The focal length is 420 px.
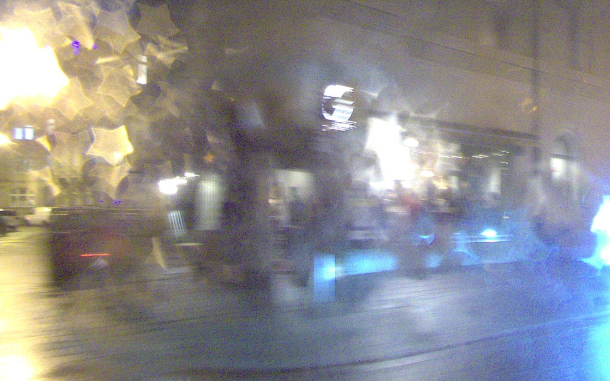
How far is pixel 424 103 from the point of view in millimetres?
9724

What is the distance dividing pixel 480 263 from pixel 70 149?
46.1 metres

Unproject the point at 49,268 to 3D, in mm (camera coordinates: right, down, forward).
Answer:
(-5803, 1724, 10177)

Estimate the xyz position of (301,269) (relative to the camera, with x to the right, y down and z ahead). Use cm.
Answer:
(-5, 117, 653)

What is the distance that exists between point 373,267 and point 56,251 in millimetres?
7206

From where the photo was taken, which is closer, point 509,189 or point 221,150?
point 221,150

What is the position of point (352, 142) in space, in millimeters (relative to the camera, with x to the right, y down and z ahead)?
(1013, -969, 8830)

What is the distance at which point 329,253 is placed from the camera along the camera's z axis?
26.4 feet

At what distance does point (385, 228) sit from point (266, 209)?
2.73 m

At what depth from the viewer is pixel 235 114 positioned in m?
8.40

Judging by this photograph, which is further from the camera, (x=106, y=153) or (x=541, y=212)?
(x=541, y=212)

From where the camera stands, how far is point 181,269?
10452mm

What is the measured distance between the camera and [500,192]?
1121 cm

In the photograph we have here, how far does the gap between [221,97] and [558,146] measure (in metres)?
11.5

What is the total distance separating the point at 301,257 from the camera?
6489 millimetres

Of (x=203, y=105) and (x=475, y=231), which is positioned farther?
(x=475, y=231)

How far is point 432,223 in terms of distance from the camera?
1069 cm

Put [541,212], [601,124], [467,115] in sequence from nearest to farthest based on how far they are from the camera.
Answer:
1. [541,212]
2. [467,115]
3. [601,124]

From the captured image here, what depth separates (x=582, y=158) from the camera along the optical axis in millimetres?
12393

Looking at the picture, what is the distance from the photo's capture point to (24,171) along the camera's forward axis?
5150 centimetres

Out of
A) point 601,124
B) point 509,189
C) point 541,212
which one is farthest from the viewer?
point 601,124

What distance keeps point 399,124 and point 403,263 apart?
116 inches

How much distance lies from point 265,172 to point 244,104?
144 cm
